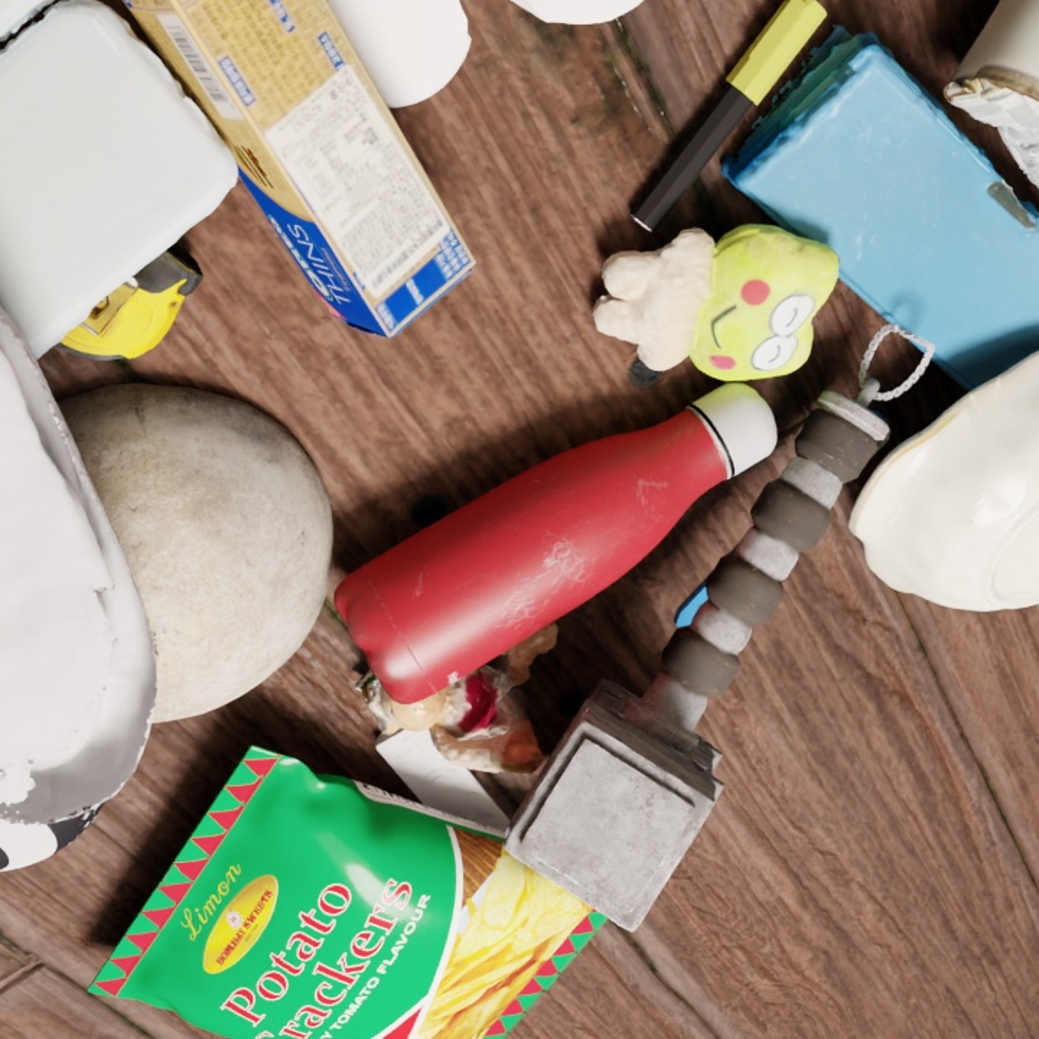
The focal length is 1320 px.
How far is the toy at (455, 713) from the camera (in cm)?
70.9
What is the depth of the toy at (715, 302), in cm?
64.2
